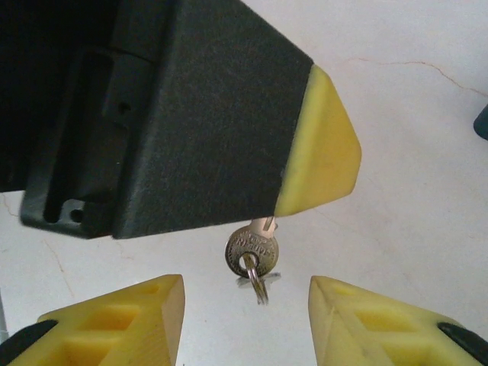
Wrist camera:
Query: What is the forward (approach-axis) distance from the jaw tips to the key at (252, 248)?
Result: 1.6 cm
